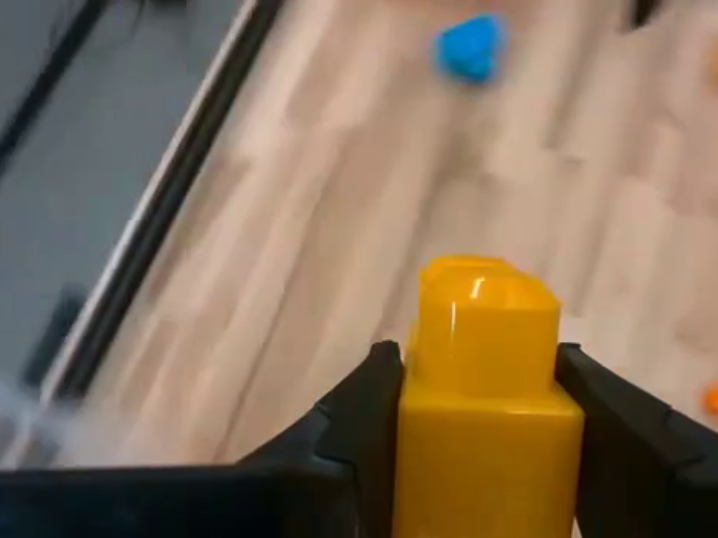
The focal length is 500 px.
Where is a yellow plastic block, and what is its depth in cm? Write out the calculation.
Position in the image: (489, 422)
Opposite edges: (401, 402), (580, 408)
Size in pixels = sqrt((580 - 401)^2 + (408 - 402)^2) = 179 px
True size ≈ 3.1 cm
Distance from the camera = focal length * true size / size in pixels = 500 * 3.1 / 179 = 8.7 cm
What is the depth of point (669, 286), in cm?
46.9
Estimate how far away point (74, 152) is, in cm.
142.3
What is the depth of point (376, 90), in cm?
51.8
